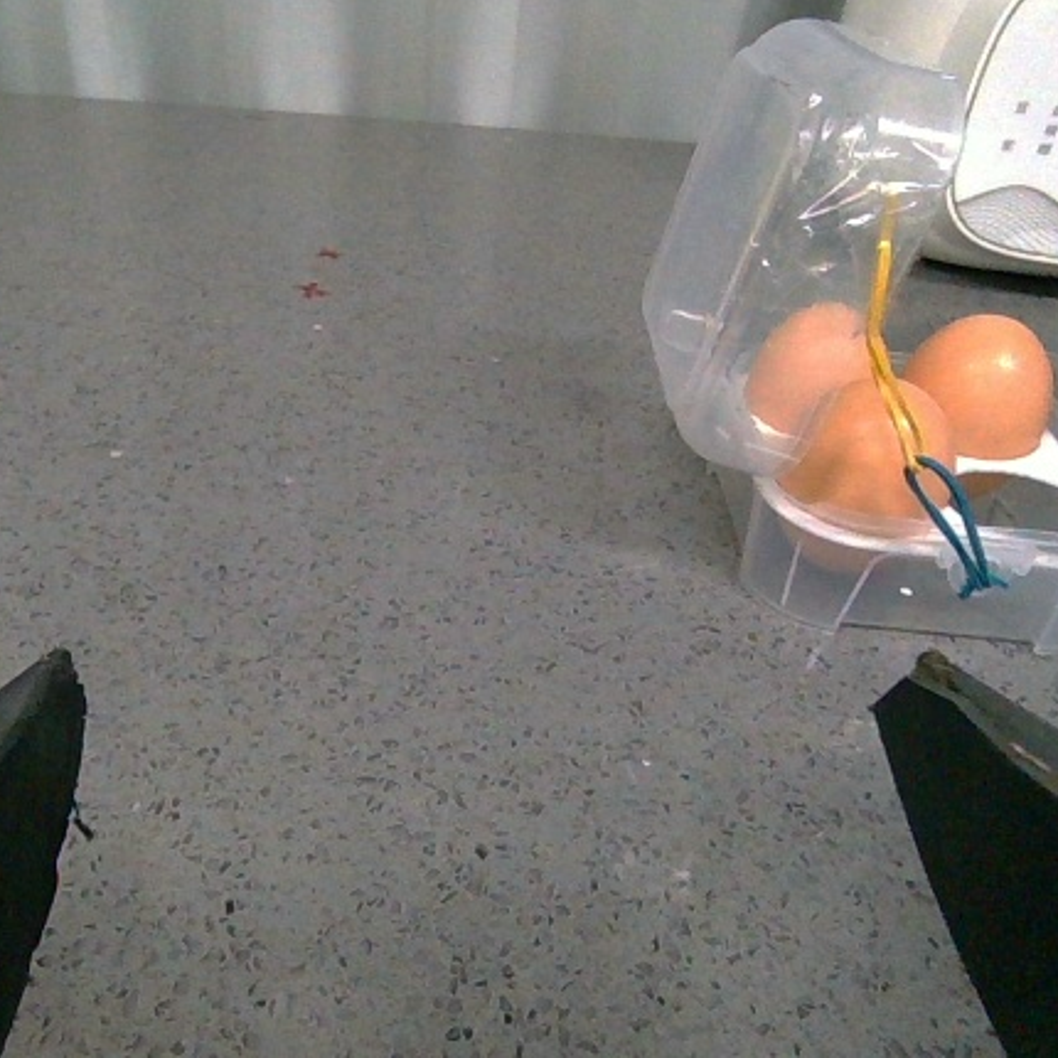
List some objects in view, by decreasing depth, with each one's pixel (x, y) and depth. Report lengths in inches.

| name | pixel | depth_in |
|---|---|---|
| brown egg | [990, 375] | 10.7 |
| brown egg | [850, 468] | 9.5 |
| brown egg | [800, 399] | 9.4 |

